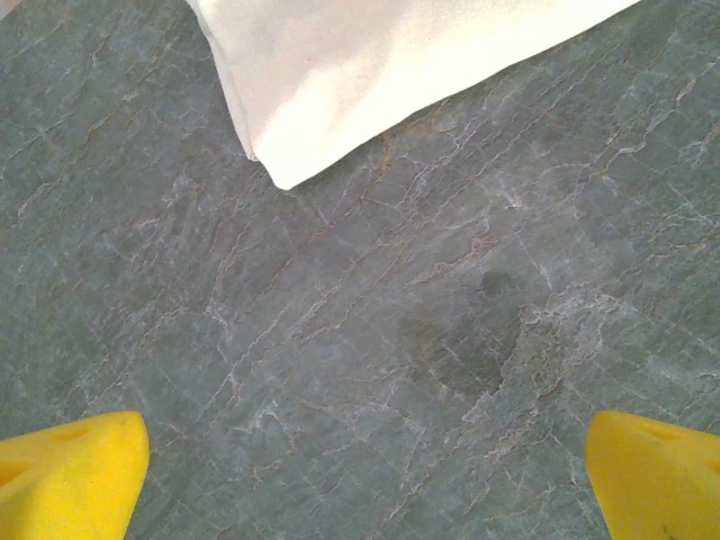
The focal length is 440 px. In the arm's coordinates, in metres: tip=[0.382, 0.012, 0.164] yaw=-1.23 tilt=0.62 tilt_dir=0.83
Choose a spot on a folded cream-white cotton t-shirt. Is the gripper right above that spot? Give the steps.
Folded cream-white cotton t-shirt: at (371, 68)
Going straight down, the gripper lands at: (452, 354)
Gap right in the image ≈ -0.033 m
Gap up in the image ≈ 0.143 m
Image right, in the arm's axes = (cos(yaw), sin(yaw)) = (cos(-1.23), sin(-1.23)) = (0.334, -0.942)
Image up, in the arm's axes = (-sin(yaw), cos(yaw)) = (0.942, 0.334)
Move = gap right × image right + gap up × image up = -0.033 × (0.334, -0.942) + 0.143 × (0.942, 0.334) = (0.124, 0.079) m
Target = tip + move = (0.382, 0.012) + (0.124, 0.079) = (0.506, 0.091) m
Length of the move = √(0.124² + 0.079²) = 0.147 m
Lined up (within 0.02 m)? 0.147 ≥ 0.02, so no
